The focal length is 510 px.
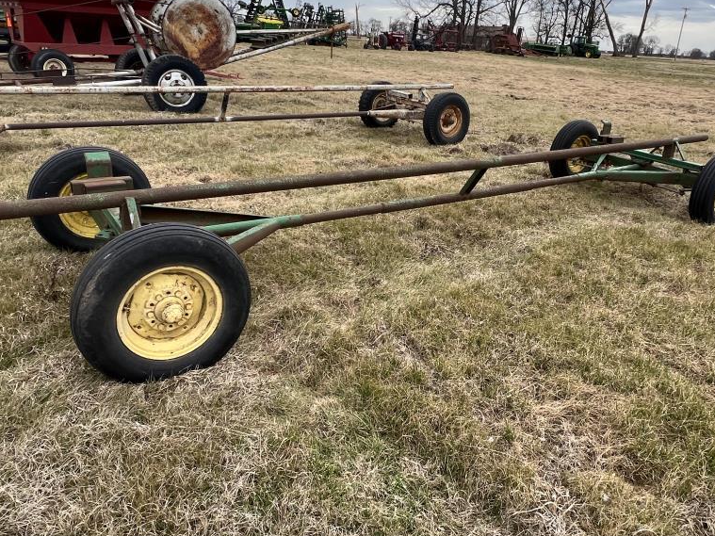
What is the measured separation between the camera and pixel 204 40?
353 inches

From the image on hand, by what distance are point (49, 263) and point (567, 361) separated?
2.95m

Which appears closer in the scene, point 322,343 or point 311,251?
point 322,343

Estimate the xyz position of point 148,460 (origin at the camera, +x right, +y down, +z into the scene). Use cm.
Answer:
(-73, 67, 187)

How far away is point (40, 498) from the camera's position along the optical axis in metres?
1.75

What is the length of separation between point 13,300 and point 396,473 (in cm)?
214

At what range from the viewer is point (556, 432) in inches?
81.7

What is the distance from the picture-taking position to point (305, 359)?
2.47 m

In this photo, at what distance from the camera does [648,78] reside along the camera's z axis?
74.2 ft

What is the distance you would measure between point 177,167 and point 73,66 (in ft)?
21.2

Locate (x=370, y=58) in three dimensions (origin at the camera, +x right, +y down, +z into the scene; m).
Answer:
(0.64, -9.75, 23.34)

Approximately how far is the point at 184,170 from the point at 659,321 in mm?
4460

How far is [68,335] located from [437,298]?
1.90 m

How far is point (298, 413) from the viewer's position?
2.12 metres

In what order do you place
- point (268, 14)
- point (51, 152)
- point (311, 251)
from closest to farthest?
point (311, 251) < point (51, 152) < point (268, 14)

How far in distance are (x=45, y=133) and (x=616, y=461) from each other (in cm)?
712

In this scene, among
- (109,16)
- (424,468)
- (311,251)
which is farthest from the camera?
(109,16)

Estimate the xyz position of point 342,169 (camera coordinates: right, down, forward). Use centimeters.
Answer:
(-16, -110, 562)

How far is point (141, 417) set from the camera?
2.07 meters

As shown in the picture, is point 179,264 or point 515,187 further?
point 515,187

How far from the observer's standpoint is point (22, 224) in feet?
12.2

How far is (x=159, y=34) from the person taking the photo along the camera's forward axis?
8.87m

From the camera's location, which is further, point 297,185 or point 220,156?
point 220,156
